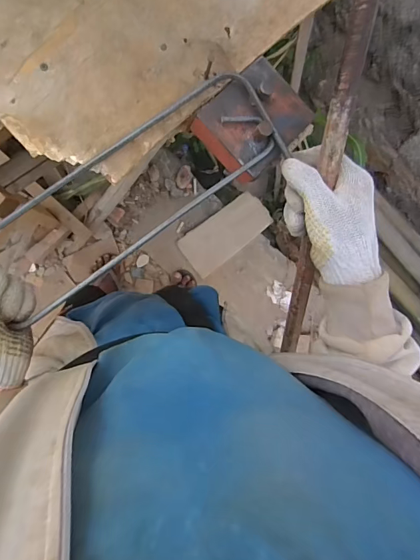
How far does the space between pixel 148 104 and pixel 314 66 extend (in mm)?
1268

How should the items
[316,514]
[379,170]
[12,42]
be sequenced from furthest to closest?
[379,170]
[12,42]
[316,514]

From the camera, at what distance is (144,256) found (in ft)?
4.559

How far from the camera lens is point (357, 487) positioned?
0.217m

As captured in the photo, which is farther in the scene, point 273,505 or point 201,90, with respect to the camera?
point 201,90

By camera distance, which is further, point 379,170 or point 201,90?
point 379,170

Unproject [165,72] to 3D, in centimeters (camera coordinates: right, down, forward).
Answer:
(-4.7, -21.7, 36.9)

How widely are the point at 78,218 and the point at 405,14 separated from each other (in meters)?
1.158

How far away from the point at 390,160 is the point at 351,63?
1402mm

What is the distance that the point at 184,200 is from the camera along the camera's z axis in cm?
137.9

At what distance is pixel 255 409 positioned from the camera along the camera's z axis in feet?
0.886

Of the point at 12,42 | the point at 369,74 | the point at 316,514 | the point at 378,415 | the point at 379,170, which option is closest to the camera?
the point at 316,514

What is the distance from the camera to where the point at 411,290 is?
1718mm

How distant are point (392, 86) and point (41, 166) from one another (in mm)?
1170

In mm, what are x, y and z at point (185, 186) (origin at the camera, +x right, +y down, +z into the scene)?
(-93, -350, 1364)

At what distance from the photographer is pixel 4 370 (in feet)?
1.130

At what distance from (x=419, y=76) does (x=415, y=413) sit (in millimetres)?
1235

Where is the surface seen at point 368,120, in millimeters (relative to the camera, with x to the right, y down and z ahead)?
(601, -615, 1429)

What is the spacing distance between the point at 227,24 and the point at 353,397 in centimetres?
36.8

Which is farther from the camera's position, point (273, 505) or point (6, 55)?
point (6, 55)

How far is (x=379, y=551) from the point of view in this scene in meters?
0.187

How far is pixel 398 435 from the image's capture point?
25.2 cm

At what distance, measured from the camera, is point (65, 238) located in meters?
1.279
